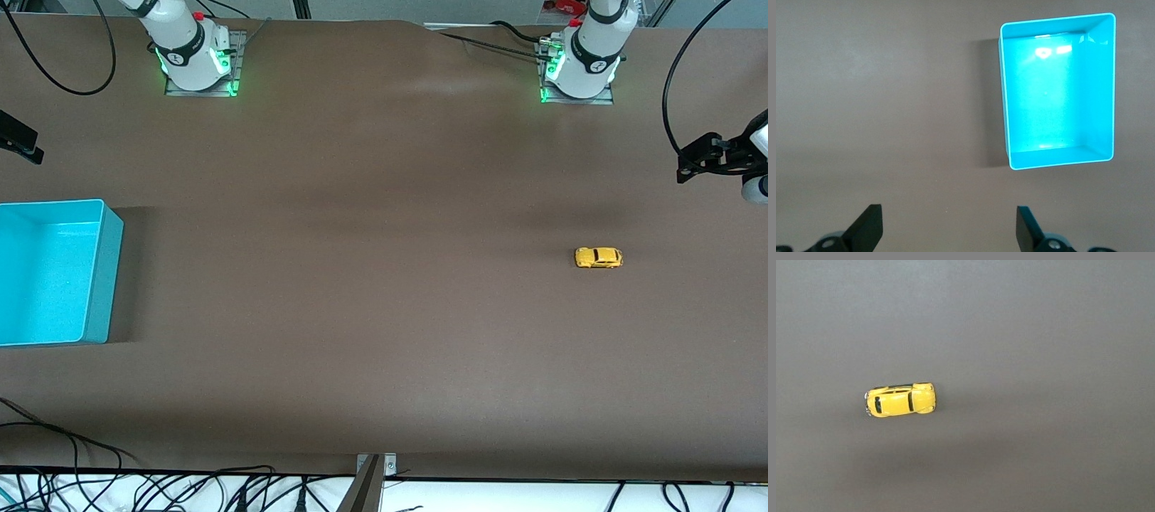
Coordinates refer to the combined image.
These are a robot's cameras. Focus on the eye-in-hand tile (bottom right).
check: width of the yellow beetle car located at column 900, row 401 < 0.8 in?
no
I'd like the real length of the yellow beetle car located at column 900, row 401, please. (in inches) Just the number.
4.2
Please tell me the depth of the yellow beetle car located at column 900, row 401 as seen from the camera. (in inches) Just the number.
22.4
